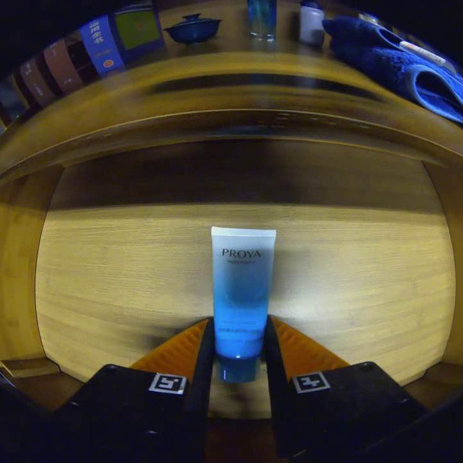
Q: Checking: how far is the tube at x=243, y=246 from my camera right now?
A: 11.9 cm.
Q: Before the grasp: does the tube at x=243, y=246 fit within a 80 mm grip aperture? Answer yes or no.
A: Yes.
